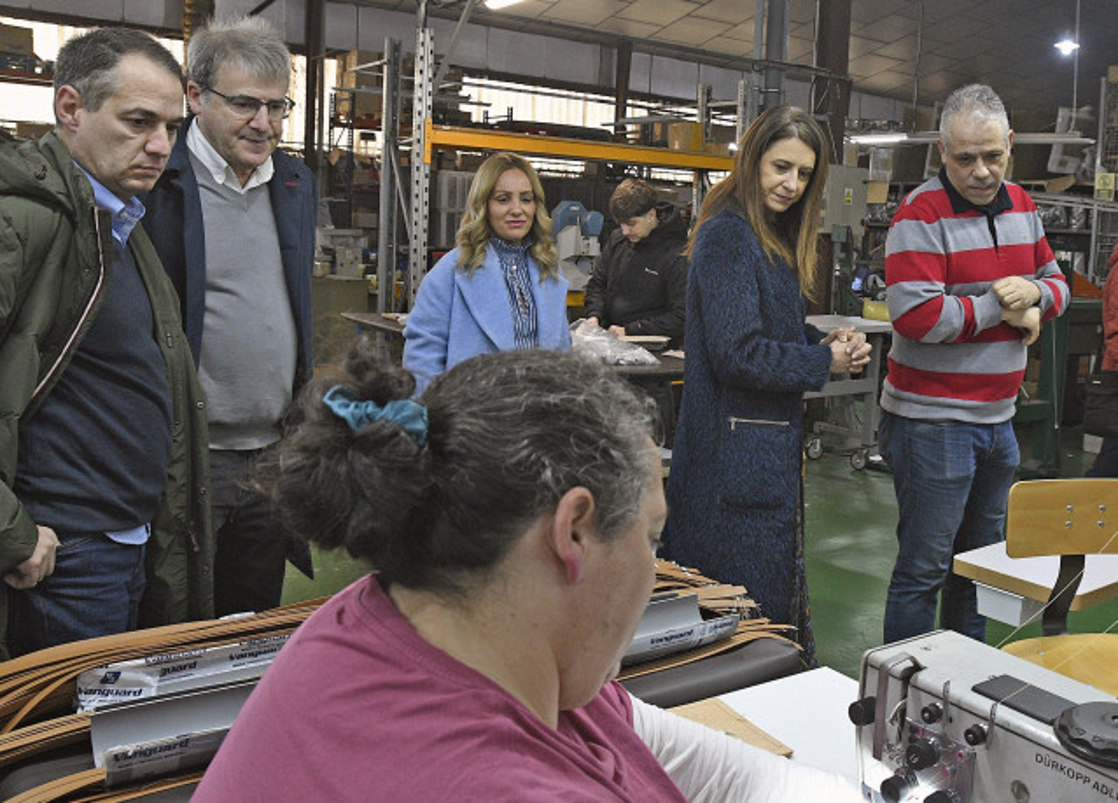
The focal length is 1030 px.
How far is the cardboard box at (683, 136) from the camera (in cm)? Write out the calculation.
Opposite edges: (667, 136), (704, 136)
True size ≈ 23.2 cm
Size in the image = 704 - 667 = 37 px
Distance = focal length × true size / size in the image = 1030 × 23.2 / 37 = 645.8 cm
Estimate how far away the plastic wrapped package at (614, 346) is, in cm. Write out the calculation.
Opposite edges: (571, 324), (656, 364)
True size ≈ 35.6 cm
Size in the image = √((656 - 571)² + (364 - 324)²) = 94 px
Distance = focal length × true size / size in the image = 1030 × 35.6 / 94 = 390.1 cm
